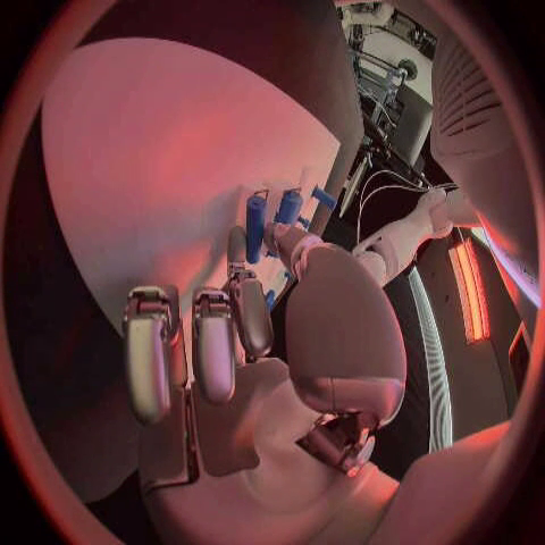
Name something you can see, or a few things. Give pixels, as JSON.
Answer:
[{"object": "block", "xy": [256, 223]}]

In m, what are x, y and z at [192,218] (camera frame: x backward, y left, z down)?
(-0.089, 0.049, -0.028)

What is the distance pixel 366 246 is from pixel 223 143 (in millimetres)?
400

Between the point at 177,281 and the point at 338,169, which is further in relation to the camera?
the point at 338,169

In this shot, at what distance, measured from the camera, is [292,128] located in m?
0.12

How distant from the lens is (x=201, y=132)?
65 millimetres

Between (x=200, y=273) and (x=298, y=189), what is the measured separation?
0.389ft

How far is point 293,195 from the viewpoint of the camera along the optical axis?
0.461 feet

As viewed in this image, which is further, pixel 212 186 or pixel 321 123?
pixel 321 123

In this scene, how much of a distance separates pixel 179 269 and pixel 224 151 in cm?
7.1

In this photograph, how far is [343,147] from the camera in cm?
30.4

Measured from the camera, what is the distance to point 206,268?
0.408ft

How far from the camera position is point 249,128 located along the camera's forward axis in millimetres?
88

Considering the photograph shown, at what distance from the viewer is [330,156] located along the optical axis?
0.25 metres

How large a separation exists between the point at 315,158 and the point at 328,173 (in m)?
0.12

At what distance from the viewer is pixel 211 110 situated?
62mm

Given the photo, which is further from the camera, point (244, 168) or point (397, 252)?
point (397, 252)

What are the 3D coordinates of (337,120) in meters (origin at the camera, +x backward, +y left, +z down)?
(-0.200, -0.120, -0.210)
